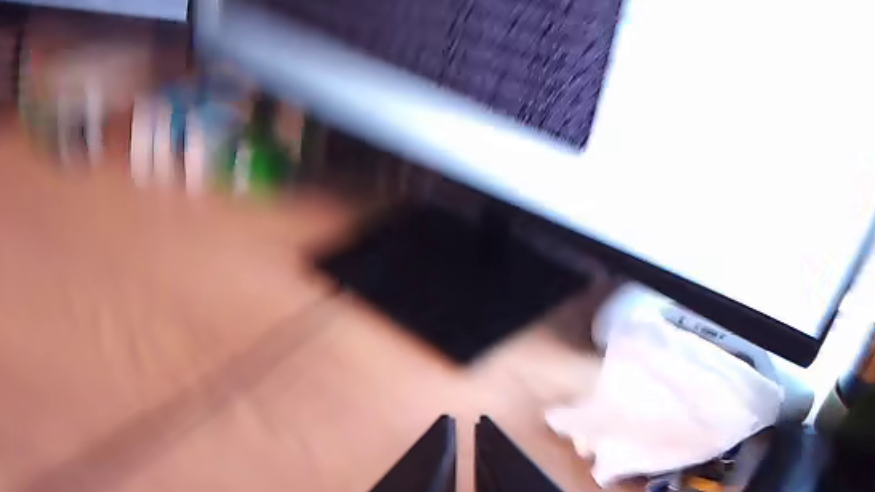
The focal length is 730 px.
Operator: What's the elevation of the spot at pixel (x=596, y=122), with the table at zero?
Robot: 0.191 m
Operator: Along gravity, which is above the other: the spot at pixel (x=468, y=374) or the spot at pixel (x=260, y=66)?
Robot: the spot at pixel (x=260, y=66)
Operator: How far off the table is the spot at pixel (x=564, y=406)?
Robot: 0.000 m
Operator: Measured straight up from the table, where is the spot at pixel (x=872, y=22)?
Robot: 0.274 m
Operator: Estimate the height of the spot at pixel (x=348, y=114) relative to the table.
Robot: 0.132 m
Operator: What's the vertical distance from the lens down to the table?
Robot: 0.332 m
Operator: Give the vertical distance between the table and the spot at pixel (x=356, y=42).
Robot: 0.185 m
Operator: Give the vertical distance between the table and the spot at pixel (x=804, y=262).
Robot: 0.161 m
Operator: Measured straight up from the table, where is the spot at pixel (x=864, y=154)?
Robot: 0.220 m
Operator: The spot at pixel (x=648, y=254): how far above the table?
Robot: 0.129 m
